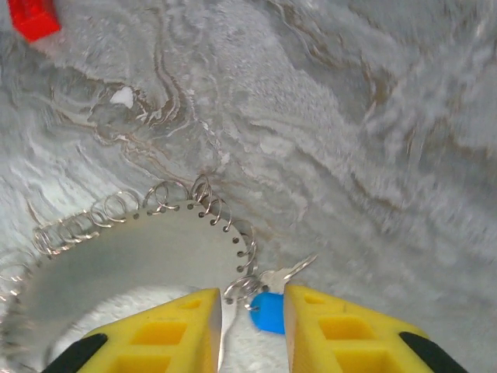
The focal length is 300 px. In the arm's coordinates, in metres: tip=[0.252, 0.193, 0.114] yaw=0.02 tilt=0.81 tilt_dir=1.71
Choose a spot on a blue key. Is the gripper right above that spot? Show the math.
Blue key: pixel (266, 316)
Going straight down, the gripper lands at: (273, 300)
Gap right in the picture ≈ -0.005 m
Gap up in the picture ≈ -0.008 m
Picture right, in the arm's axes = (cos(yaw), sin(yaw)) = (cos(0.02), sin(0.02)) = (1.000, 0.020)
Picture up, in the arm's axes = (-sin(yaw), cos(yaw)) = (-0.020, 1.000)
Move = gap right * picture right + gap up * picture up = -0.005 * (1.000, 0.020) + (-0.008) * (-0.020, 1.000) = (-0.005, -0.008) m
New position = tip + move = (0.252, 0.193) + (-0.005, -0.008) = (0.247, 0.185) m
Length of the move = sqrt((-0.005)^2 + (-0.008)^2) = 0.009 m
Lined up (within 0.02 m)? 0.009 < 0.02, so yes
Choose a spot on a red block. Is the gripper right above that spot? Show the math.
Red block: pixel (33, 17)
Going straight down, the gripper lands at: (273, 300)
Gap right in the picture ≈ -0.195 m
Gap up in the picture ≈ 0.234 m
Picture right, in the arm's axes = (cos(yaw), sin(yaw)) = (cos(0.02), sin(0.02)) = (1.000, 0.020)
Picture up, in the arm's axes = (-sin(yaw), cos(yaw)) = (-0.020, 1.000)
Move = gap right * picture right + gap up * picture up = -0.195 * (1.000, 0.020) + 0.234 * (-0.020, 1.000) = (-0.200, 0.230) m
New position = tip + move = (0.252, 0.193) + (-0.200, 0.230) = (0.052, 0.423) m
Length of the move = sqrt((-0.200)^2 + 0.230^2) = 0.305 m
Lined up (within 0.02 m)? 0.305 >= 0.02, so no
